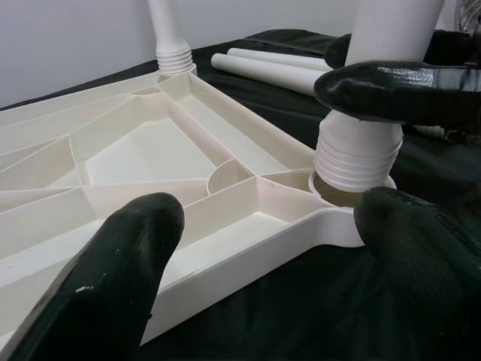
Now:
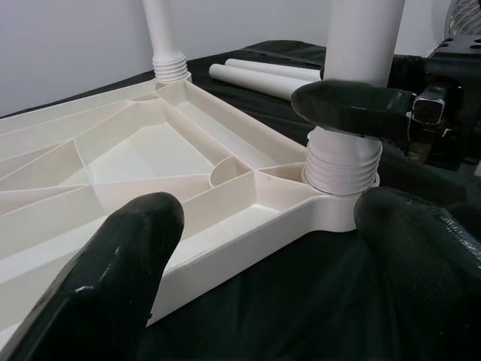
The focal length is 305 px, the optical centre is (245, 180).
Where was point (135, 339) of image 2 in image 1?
on the gripper
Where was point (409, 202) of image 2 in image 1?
on the gripper
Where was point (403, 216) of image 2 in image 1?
on the gripper
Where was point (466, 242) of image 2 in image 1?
on the gripper
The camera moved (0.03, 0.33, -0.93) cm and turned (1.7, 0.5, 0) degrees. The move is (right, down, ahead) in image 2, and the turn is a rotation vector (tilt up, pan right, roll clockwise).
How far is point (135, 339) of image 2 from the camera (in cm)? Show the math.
In image 1: it moves with the camera, so can't triangulate
Depth ~ 6.8 cm
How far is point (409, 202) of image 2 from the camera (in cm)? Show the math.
In image 1: it moves with the camera, so can't triangulate
Depth ~ 7.9 cm
